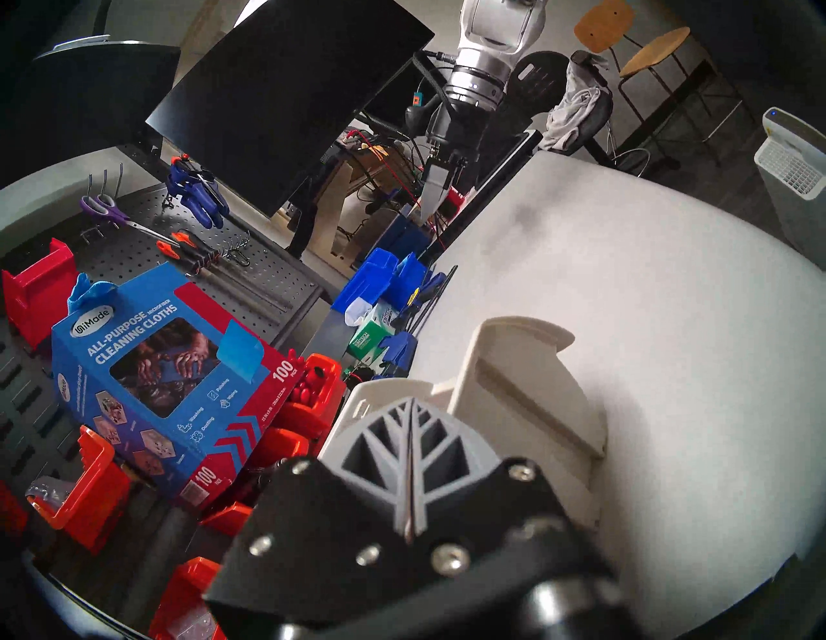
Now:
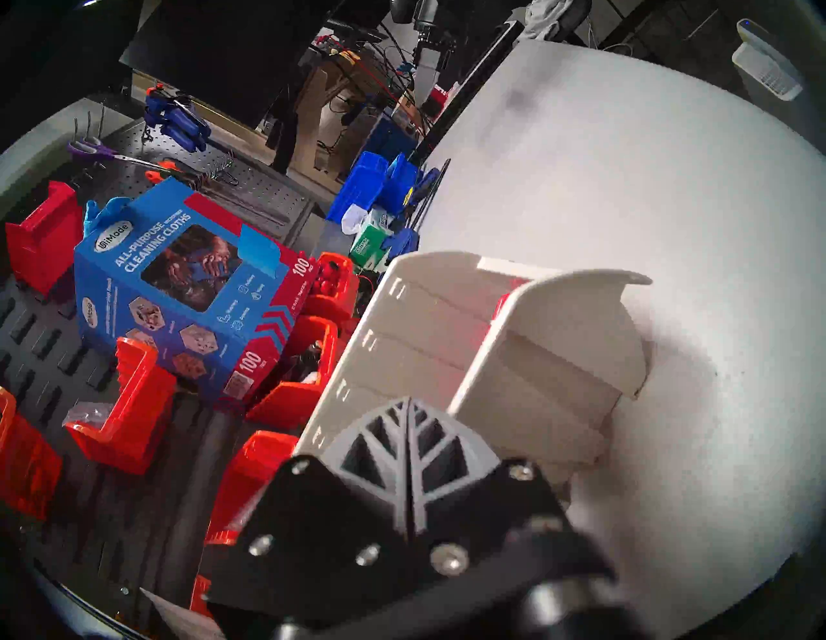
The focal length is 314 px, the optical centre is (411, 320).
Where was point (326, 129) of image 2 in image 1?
[349, 216]
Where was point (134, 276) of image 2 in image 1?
[103, 369]
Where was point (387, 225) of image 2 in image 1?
[390, 321]
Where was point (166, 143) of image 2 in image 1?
[185, 213]
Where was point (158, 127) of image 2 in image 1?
[178, 197]
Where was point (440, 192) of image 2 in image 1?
[444, 297]
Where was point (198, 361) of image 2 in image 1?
[157, 461]
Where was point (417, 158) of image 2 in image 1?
[427, 258]
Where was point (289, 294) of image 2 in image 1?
[263, 402]
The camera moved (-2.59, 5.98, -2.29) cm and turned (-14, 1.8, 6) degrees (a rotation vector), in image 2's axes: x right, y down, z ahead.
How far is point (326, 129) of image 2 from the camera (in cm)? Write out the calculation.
In image 1: (349, 216)
Lens distortion: too large to triangulate
Depth by eye ≈ 151.7 cm
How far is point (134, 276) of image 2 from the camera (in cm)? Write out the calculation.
In image 1: (103, 369)
Lens distortion: too large to triangulate
Depth by eye ≈ 26.6 cm
